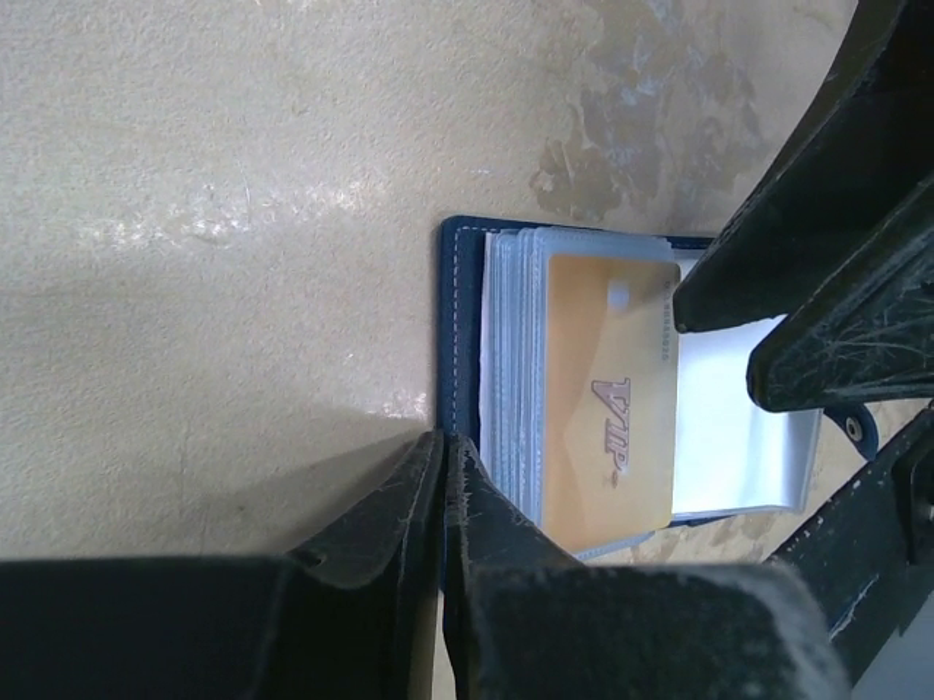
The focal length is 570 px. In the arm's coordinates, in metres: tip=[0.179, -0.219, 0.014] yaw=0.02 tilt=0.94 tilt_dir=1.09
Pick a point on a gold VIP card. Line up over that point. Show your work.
Gold VIP card: at (610, 356)
Spot straight below the gripper: (437, 445)
Offset right in the image ~ 0.048 m
Offset up in the image ~ 0.023 m
Image right, in the arm's axes = (cos(yaw), sin(yaw)) = (cos(0.02), sin(0.02)) = (1.000, 0.020)
Image up, in the arm's axes = (-sin(yaw), cos(yaw)) = (-0.020, 1.000)
Move = offset right * image right + offset up * image up = 0.048 * (1.000, 0.020) + 0.023 * (-0.020, 1.000) = (0.048, 0.024) m
Target = tip + move = (0.179, -0.219) + (0.048, 0.024) = (0.227, -0.195) m
Length of the move = sqrt(0.048**2 + 0.024**2) = 0.054 m
Lined up before the move (within 0.02 m)? 0.054 >= 0.02, so no
